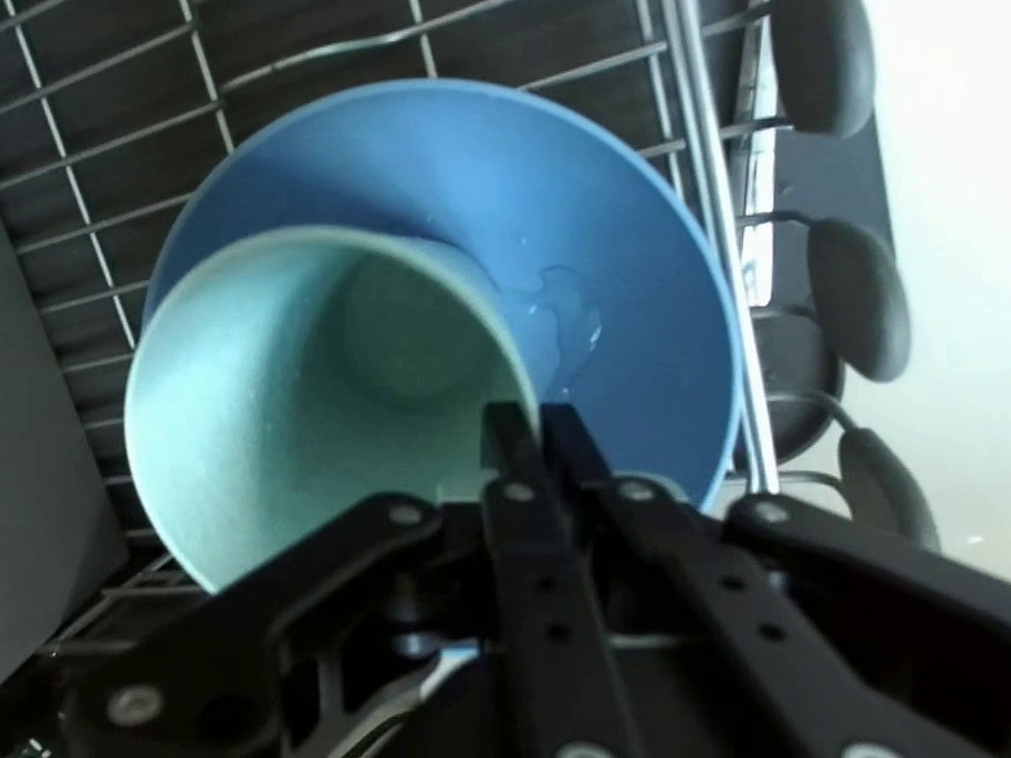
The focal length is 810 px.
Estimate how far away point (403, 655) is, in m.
0.12
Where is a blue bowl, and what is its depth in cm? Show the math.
Location: (451, 162)
Endpoints: (218, 167), (735, 339)
Size in pixels = √((735 − 218)² + (339 − 167)²) = 545 px
Real size ≈ 14.3 cm
Distance = focal length × real size ÷ size in pixels = 810 × 14.3 ÷ 545 = 21.3 cm
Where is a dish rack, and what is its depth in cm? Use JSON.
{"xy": [9, 101], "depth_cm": 36.0}
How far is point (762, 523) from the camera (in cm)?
11.7
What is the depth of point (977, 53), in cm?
26.7
